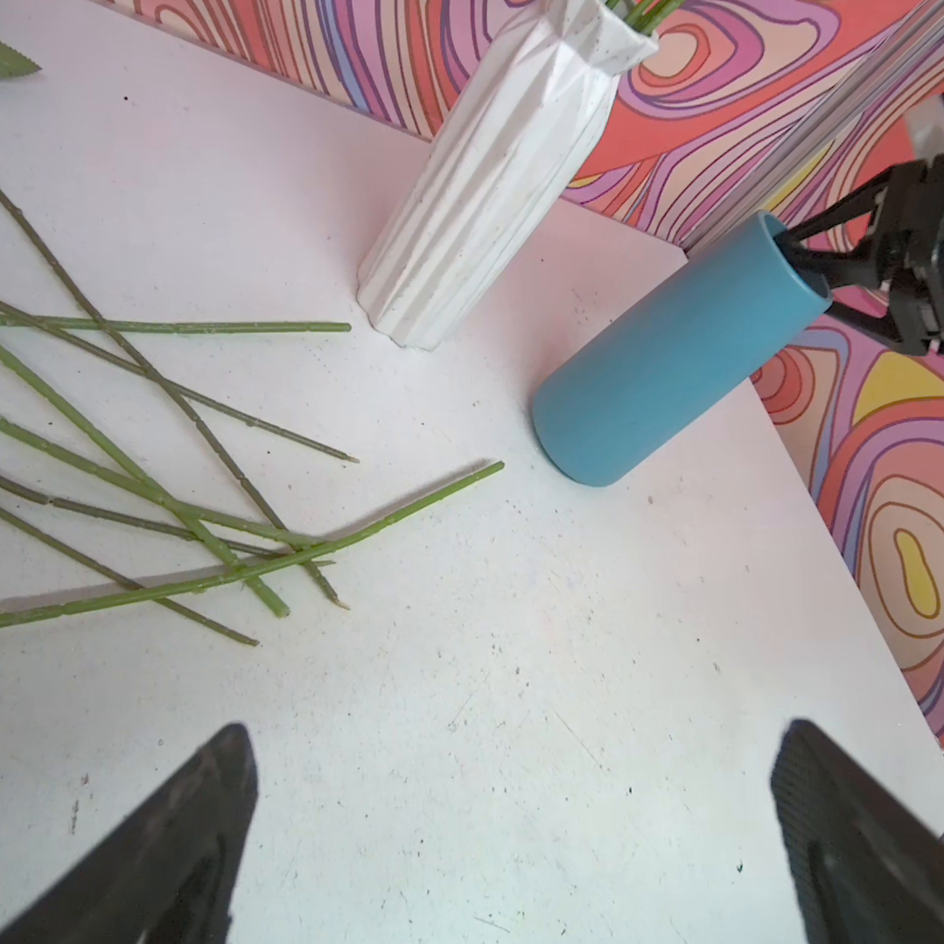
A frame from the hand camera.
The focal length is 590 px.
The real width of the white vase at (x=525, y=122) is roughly 7.8 cm.
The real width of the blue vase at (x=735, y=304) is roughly 8.4 cm.
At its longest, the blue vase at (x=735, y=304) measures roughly 20.8 cm.
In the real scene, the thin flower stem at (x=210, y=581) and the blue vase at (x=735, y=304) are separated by 32.0 cm, point to point.
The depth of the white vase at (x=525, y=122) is 31.6 cm.
